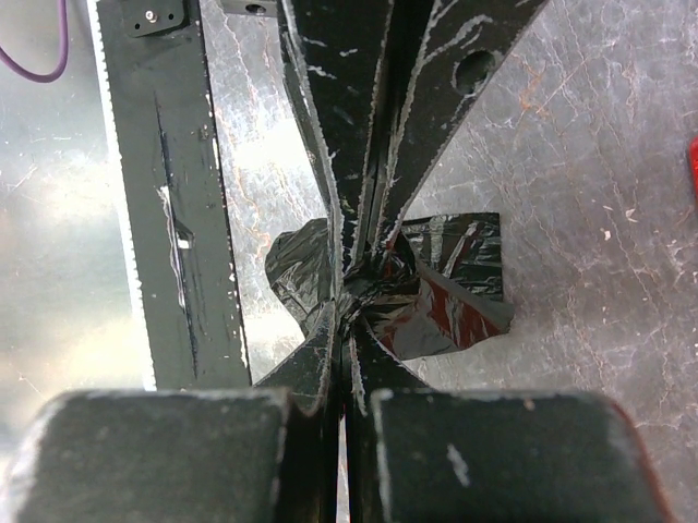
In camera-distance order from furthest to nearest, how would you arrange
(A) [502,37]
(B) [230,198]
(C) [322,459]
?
(B) [230,198] > (A) [502,37] > (C) [322,459]

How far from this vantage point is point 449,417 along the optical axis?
3.3 centimetres

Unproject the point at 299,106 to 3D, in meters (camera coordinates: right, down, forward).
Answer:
(-0.015, -0.050, 0.135)

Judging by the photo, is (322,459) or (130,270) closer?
(322,459)

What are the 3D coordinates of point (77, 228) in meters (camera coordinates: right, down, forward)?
(-0.306, -0.040, 0.482)

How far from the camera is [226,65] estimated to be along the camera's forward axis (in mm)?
432

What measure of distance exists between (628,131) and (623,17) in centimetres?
9.4

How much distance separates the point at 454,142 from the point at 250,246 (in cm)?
22.4

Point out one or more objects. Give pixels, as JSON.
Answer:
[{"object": "bag", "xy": [458, 289]}]

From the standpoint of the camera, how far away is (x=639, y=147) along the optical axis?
358 millimetres

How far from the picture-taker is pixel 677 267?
35.7cm

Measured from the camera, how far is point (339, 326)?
0.121 metres

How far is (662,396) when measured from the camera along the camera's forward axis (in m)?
0.366

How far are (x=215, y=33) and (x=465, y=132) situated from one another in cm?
27.2

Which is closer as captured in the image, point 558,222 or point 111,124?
point 558,222

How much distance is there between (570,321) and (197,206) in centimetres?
38.0

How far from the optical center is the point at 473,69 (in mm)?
83

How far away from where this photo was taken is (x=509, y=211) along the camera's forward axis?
1.258 feet
